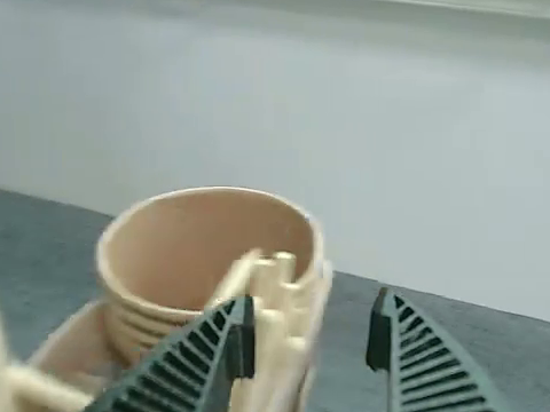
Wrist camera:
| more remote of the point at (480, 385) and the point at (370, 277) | The point at (370, 277). |
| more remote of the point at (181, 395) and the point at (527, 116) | The point at (527, 116). |
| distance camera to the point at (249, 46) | 17.8 in. |
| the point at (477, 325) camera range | 16.6 in. |
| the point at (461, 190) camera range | 16.7 in. |
